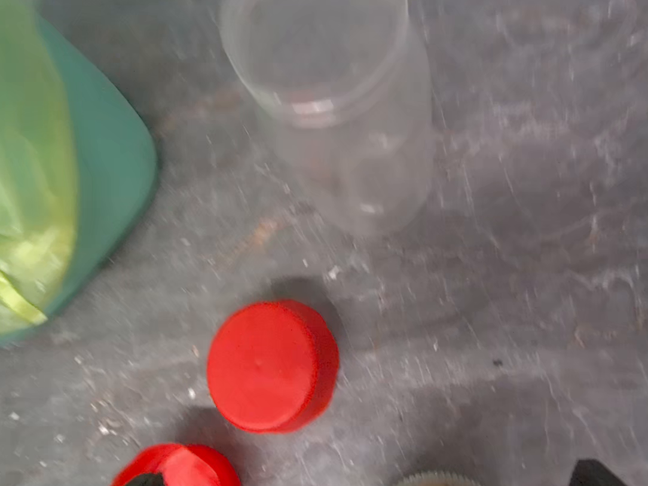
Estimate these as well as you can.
Let me know the depth of the surface at 319,446. Answer in a sentence.
=> The range from the camera to the surface at 319,446 is 22.4 centimetres.
Looking at this photo, what's the depth of the surface at 403,347? Answer in a sentence.
=> In this image, the depth of the surface at 403,347 is roughly 22.5 centimetres.
Would you say the surface at 594,464 or the surface at 500,168 is farther from the camera? Answer in a sentence.
=> Comparing how far the surface at 594,464 and the surface at 500,168 are from the camera, the farther is the surface at 500,168.
